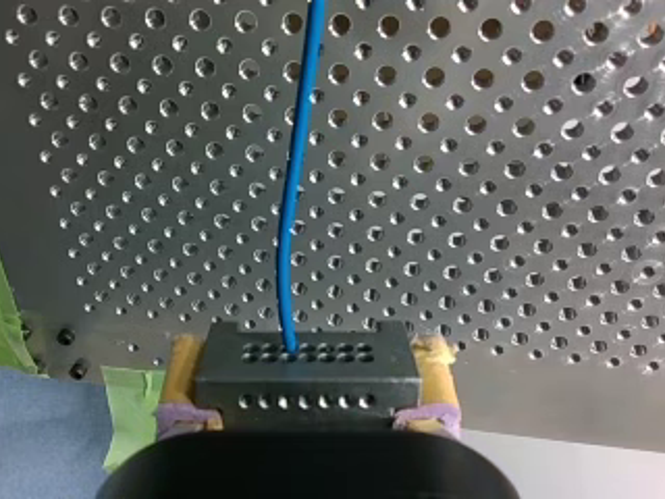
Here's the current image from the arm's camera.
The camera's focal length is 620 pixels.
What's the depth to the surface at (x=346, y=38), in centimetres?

26.6cm

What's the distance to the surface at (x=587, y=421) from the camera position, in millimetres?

371mm

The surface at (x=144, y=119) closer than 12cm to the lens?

No

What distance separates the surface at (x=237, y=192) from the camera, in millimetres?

314mm

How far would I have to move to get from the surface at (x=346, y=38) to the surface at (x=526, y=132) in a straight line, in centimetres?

8.9cm

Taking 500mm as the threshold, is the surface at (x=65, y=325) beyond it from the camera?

No

